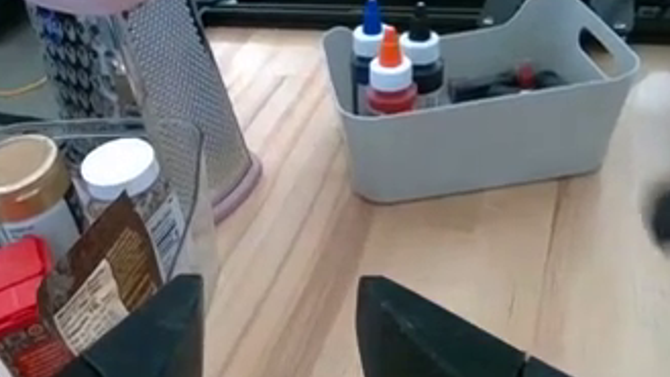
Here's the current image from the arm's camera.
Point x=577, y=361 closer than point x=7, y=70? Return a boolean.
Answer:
True
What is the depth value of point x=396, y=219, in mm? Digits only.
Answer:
481
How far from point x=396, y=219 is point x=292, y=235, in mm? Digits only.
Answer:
74
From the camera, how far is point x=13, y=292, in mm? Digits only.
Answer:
333
